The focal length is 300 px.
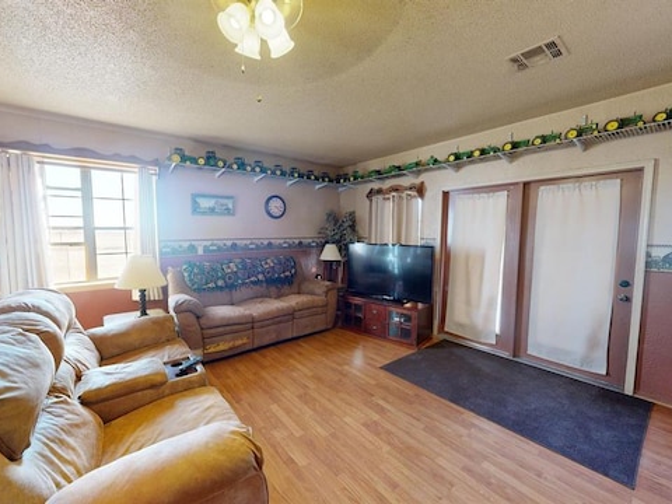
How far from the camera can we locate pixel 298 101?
8.15ft

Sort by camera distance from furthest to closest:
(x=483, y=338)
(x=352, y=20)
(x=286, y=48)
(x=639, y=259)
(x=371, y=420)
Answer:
(x=483, y=338), (x=639, y=259), (x=371, y=420), (x=352, y=20), (x=286, y=48)

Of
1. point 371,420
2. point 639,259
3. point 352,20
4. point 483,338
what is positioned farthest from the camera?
point 483,338

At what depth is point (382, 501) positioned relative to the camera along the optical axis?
153 centimetres

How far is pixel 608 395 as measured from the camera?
8.71ft

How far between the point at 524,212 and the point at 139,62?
11.7 feet

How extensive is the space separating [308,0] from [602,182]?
9.45ft

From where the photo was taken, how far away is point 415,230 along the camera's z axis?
4089mm

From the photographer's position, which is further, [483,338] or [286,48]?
[483,338]

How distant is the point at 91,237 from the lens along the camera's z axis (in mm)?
2959

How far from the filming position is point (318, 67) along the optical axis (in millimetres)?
1775

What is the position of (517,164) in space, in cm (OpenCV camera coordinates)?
(183, -90, 324)

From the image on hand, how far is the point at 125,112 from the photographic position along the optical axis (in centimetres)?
257

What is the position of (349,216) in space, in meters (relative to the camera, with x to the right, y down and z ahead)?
(0.17, -0.56, 4.77)

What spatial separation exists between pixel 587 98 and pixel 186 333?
408 centimetres

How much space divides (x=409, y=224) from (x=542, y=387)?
223 cm

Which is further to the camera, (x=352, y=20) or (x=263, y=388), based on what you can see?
(x=263, y=388)

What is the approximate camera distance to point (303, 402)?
2.35 m

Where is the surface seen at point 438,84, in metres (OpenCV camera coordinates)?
(0.74, -1.24, 2.29)

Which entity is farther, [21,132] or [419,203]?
[419,203]

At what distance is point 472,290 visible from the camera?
3.65 m

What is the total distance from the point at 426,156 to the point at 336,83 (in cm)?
205

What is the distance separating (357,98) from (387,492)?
266 cm
